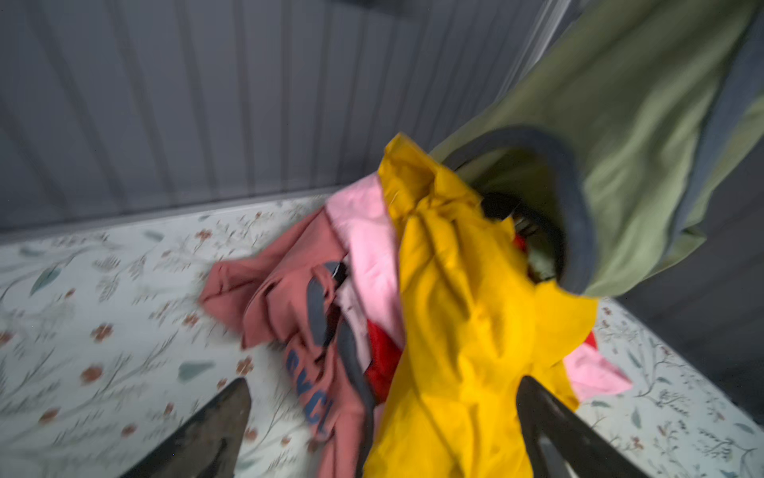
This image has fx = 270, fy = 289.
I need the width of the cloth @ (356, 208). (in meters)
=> 0.05 m
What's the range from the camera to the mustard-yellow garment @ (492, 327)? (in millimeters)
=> 203 mm
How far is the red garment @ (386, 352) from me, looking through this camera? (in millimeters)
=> 268 mm
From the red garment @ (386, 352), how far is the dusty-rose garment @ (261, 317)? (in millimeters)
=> 129 mm
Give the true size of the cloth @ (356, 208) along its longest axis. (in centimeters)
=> 21 cm
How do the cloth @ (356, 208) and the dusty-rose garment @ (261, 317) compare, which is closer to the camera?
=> the dusty-rose garment
